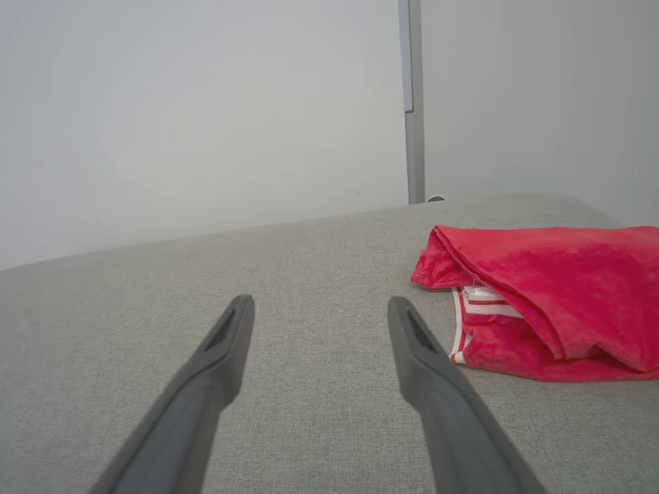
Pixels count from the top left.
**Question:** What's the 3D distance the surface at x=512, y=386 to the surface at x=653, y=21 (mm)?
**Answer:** 685 millimetres

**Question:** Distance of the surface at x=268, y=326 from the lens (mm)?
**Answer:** 312 millimetres

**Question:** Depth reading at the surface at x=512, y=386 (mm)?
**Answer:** 237 millimetres

